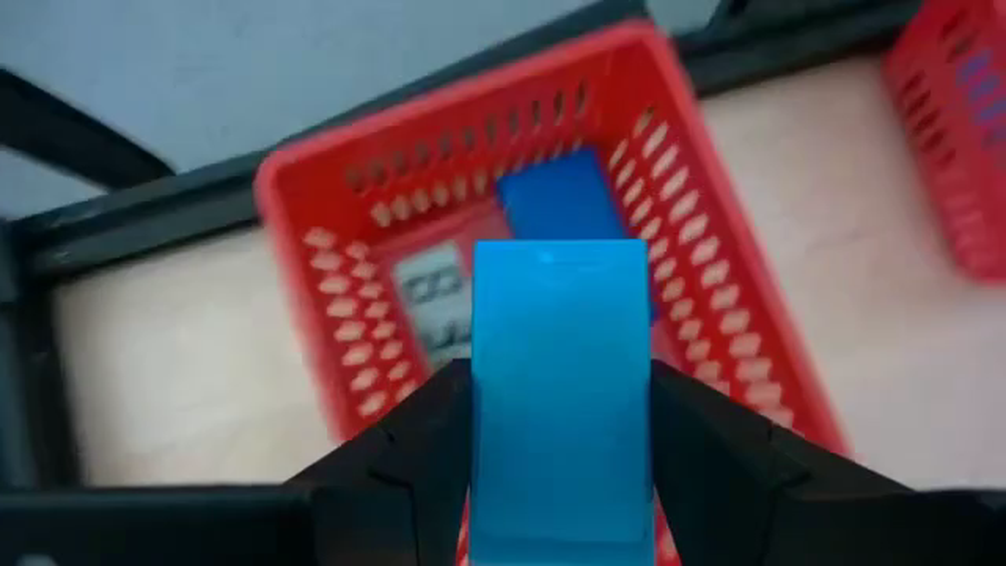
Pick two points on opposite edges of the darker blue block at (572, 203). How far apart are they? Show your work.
True span ≈ 3.5 cm
Edge pixels: (509, 225), (609, 191)
Apparent span = √((609 - 509)² + (225 - 191)²) = 106 px
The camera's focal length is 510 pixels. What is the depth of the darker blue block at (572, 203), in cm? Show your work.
Distance from the camera = focal length · true span / apparent span = 510 · 3.5 / 106 = 16.8 cm
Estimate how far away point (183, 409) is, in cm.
17.9
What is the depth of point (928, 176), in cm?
18.1
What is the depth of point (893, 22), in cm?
17.2
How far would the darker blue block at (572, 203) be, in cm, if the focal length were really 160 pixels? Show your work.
Distance from the camera = focal length · true span / apparent span = 160 · 3.5 / 106 = 5.3 cm
